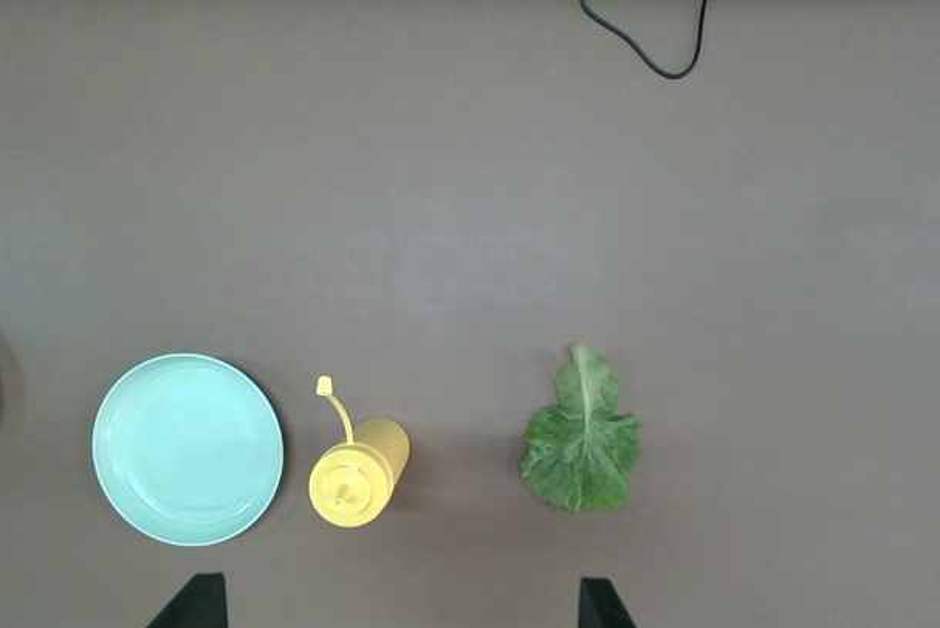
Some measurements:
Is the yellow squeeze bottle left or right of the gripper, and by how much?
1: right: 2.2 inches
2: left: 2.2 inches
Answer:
2
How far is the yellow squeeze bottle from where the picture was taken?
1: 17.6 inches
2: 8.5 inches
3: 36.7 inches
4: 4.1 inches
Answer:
1
